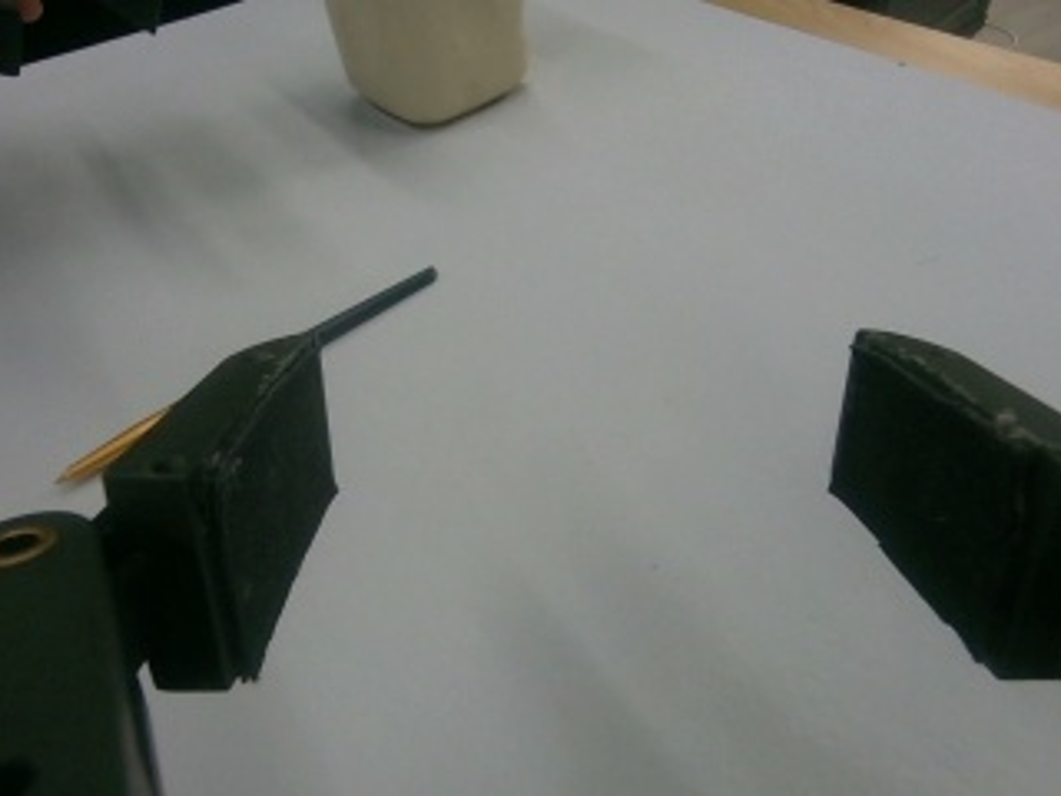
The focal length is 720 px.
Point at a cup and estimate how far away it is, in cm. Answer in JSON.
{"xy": [429, 58], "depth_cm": 34.2}
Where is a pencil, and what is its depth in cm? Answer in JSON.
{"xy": [363, 306], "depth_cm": 27.1}
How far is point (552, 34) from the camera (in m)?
0.447
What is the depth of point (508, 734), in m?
0.165
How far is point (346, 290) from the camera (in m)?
0.286
